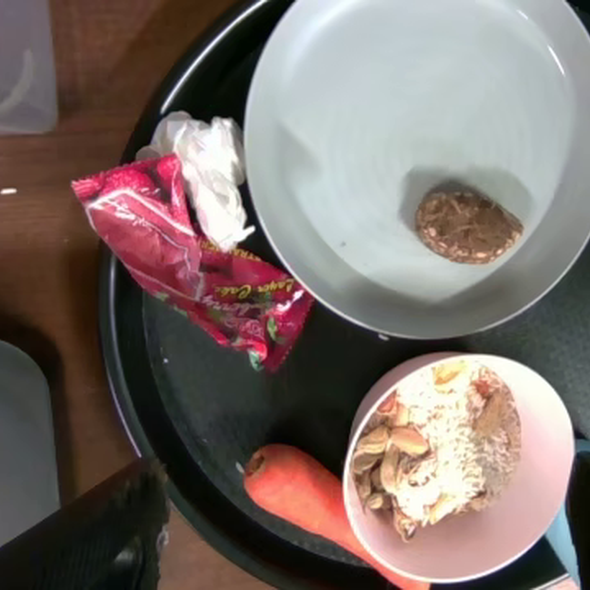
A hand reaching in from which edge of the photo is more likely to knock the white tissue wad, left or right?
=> left
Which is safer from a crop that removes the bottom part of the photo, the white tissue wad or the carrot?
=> the white tissue wad
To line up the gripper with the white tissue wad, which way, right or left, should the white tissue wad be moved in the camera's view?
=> right
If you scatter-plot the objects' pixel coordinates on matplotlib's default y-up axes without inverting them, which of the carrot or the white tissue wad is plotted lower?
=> the white tissue wad
